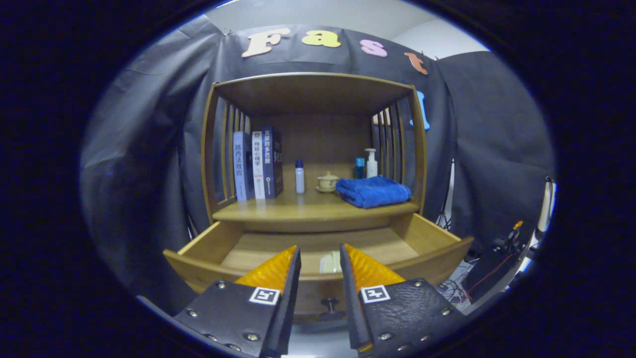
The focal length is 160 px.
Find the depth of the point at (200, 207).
0.582 m
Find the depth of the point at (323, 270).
0.312 m
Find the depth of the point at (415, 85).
0.713 m
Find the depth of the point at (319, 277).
0.172 m
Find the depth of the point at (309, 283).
0.170 m
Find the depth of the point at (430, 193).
0.853 m
